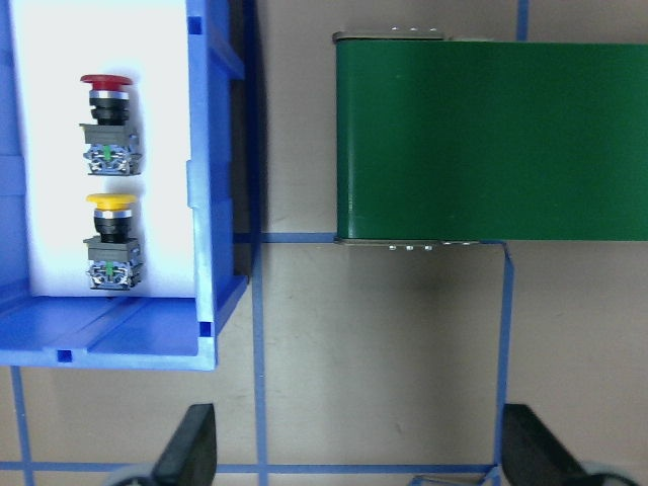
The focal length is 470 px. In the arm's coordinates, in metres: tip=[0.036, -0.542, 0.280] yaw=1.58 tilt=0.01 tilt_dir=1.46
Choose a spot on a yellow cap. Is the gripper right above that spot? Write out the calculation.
Yellow cap: pixel (106, 201)
Going straight down, the gripper lands at: (338, 270)
Error right in the picture ≈ -0.184 m
Error up in the picture ≈ 0.071 m
Picture right, in the arm's axes = (cos(yaw), sin(yaw)) = (cos(1.58), sin(1.58)) = (-0.009, 1.000)
Picture up, in the arm's axes = (-sin(yaw), cos(yaw)) = (-1.000, -0.009)
Move = error right × picture right + error up × picture up = -0.184 × (-0.009, 1.000) + 0.071 × (-1.000, -0.009) = (-0.069, -0.185) m
New position = tip + move = (0.036, -0.542) + (-0.069, -0.185) = (-0.033, -0.727) m
Distance to move = √((-0.069)² + (-0.185)²) = 0.197 m
Lined up (within 0.02 m)? 0.197 ≥ 0.02, so no
